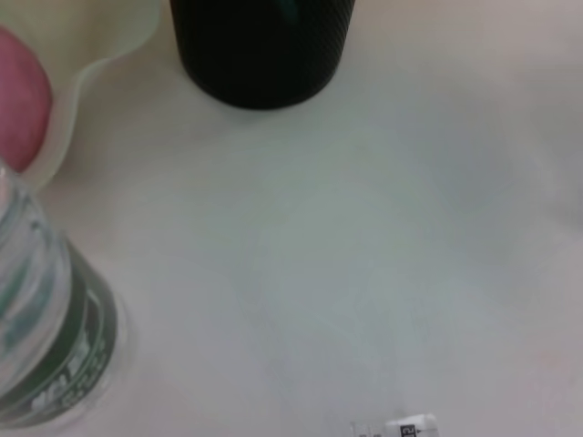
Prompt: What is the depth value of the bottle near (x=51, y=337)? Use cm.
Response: Around 13.6 centimetres.

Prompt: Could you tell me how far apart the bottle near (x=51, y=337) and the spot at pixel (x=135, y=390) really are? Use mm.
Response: They're about 82 millimetres apart.

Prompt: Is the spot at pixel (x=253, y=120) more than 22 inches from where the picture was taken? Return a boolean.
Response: false

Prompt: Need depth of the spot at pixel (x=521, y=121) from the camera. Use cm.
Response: Depth: 26.5 centimetres.

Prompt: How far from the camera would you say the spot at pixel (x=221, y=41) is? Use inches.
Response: About 8.8 inches from the camera.

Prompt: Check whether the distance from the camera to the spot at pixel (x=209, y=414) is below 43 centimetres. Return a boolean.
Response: true

